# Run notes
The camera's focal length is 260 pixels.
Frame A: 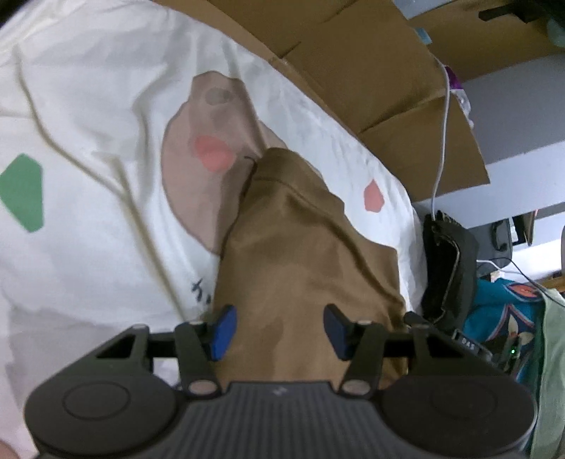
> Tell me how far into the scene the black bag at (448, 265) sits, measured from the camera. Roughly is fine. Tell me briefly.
I'd estimate 41 centimetres.
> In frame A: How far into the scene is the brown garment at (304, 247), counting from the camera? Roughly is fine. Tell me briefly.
Roughly 23 centimetres.
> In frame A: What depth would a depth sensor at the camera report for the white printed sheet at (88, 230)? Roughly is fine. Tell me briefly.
Around 13 centimetres.
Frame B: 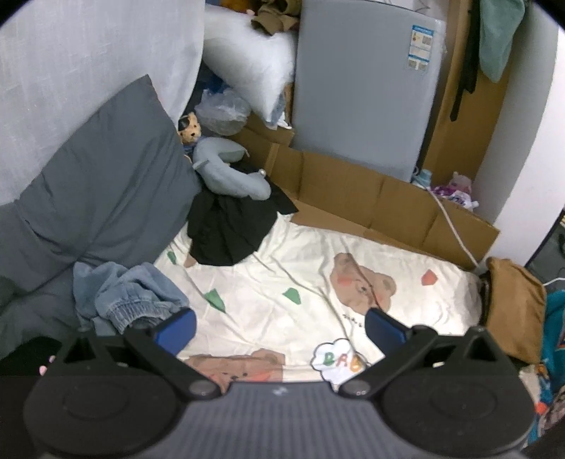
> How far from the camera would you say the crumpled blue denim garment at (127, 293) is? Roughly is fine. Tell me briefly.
Somewhere near 45 centimetres.
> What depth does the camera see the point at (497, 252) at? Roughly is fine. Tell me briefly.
Close to 66 centimetres.
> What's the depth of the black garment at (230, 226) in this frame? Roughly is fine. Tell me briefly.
72 centimetres or so.
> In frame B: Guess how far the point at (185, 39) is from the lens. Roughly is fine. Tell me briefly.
It's about 53 centimetres away.
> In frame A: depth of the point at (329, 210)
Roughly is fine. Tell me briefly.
25 centimetres or so.
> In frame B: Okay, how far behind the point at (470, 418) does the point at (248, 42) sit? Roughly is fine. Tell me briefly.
57 centimetres more distance.
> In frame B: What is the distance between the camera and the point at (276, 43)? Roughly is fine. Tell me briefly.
Roughly 62 centimetres.
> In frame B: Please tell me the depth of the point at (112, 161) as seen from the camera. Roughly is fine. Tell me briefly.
About 50 centimetres from the camera.
